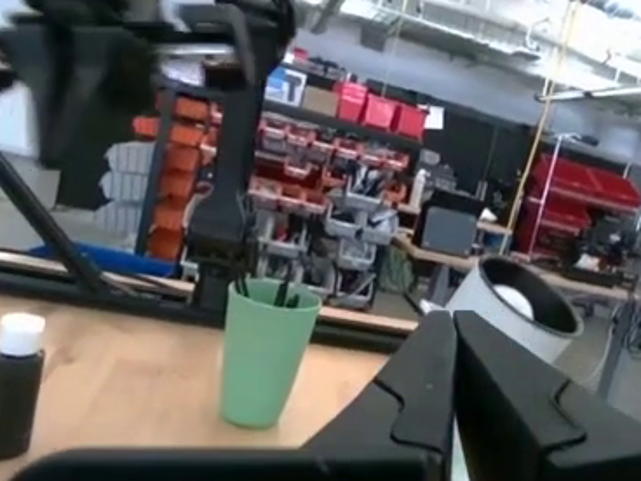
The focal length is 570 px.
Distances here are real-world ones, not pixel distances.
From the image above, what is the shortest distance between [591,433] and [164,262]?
8.098ft

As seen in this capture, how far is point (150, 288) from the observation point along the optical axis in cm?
80.5

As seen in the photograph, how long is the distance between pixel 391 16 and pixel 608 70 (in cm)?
194.7

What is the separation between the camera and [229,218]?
702 mm

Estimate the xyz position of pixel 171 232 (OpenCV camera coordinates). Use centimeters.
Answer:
(-66.6, -3.6, 269.6)

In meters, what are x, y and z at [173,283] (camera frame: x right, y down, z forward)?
(-0.219, 0.065, 0.898)

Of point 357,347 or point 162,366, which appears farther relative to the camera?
point 357,347

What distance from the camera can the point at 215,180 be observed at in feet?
2.320

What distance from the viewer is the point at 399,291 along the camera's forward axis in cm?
379.8

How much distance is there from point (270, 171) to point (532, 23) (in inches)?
131.50

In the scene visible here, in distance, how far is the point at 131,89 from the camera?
332mm

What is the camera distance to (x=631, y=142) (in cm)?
477.6

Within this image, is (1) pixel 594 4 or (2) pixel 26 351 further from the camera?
(1) pixel 594 4

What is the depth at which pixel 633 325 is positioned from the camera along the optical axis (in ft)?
8.809

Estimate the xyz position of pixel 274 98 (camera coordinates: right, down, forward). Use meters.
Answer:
(-0.171, -0.549, 2.232)

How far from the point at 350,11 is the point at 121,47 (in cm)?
469.7

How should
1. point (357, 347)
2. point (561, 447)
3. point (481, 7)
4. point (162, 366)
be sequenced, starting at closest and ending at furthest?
point (561, 447)
point (162, 366)
point (357, 347)
point (481, 7)

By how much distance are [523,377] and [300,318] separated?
1.428ft

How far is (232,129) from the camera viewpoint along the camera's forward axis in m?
0.699

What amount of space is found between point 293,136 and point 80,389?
1819 millimetres

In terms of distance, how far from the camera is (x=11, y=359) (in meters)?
0.414

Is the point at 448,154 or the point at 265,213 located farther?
the point at 448,154

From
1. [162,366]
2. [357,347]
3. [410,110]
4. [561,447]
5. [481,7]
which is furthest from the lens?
[481,7]
